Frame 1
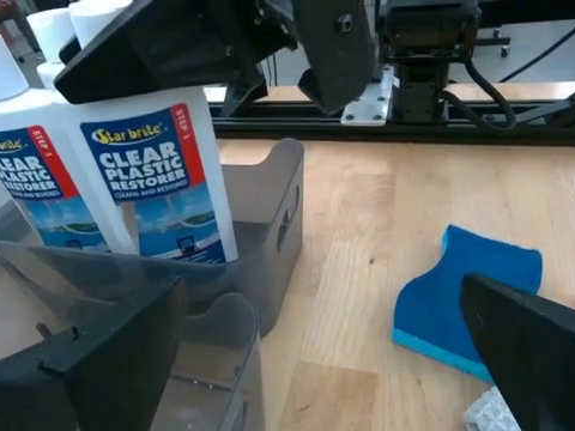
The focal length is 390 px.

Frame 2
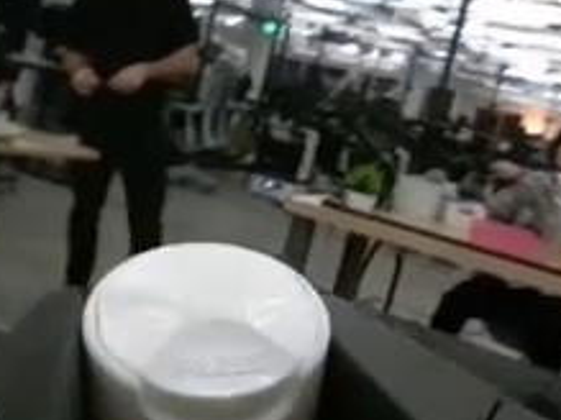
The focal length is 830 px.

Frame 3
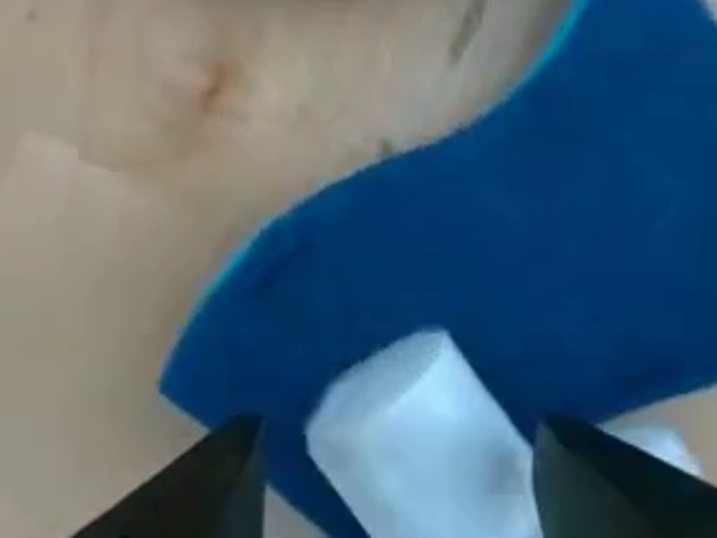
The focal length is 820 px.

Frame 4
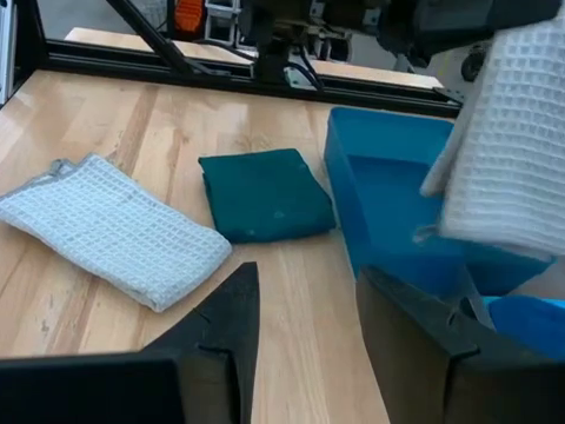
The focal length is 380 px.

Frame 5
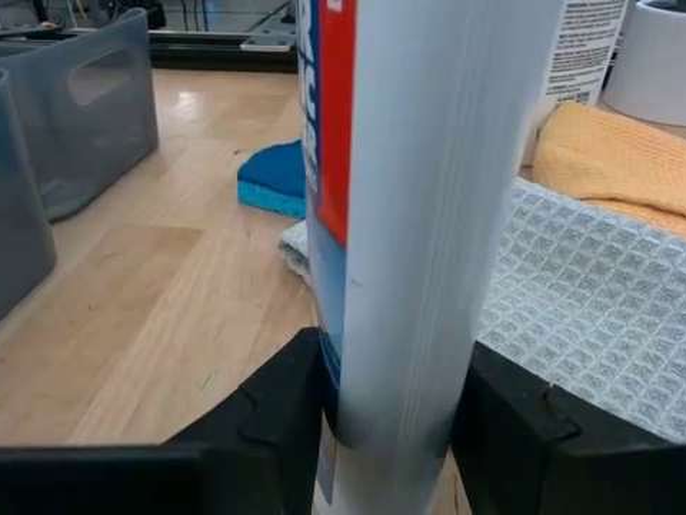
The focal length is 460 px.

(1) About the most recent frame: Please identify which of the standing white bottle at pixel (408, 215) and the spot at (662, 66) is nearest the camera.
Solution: Checking the standing white bottle at pixel (408, 215) against the spot at (662, 66), the one with less depth is the standing white bottle at pixel (408, 215).
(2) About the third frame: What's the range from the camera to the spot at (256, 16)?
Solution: The spot at (256, 16) sits 13.9 centimeters from the camera.
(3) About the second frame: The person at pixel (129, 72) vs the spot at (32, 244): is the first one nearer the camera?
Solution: yes
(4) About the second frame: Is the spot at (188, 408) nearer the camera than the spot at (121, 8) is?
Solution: yes
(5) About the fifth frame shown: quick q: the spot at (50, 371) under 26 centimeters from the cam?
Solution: yes
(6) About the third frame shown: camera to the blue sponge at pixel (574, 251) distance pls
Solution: The blue sponge at pixel (574, 251) lies at roughly 13.1 centimeters from the camera.
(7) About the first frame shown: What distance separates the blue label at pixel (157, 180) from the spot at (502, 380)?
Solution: The distance of the blue label at pixel (157, 180) from the spot at (502, 380) is about 17.1 centimeters.
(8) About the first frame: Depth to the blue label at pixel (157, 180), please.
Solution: The distance from the camera to the blue label at pixel (157, 180) comes out to 20.1 centimeters.
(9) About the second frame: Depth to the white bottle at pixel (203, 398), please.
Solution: Measured from the camera, the white bottle at pixel (203, 398) is 8.6 centimeters away.
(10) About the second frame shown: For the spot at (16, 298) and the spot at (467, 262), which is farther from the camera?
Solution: Of the pair the spot at (16, 298) and the spot at (467, 262), the one farther out is the spot at (16, 298).
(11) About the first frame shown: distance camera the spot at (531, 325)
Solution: The camera depth at the spot at (531, 325) is 8.0 centimeters.
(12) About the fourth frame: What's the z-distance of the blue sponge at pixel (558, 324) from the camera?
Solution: The depth of the blue sponge at pixel (558, 324) is 28.9 centimeters.
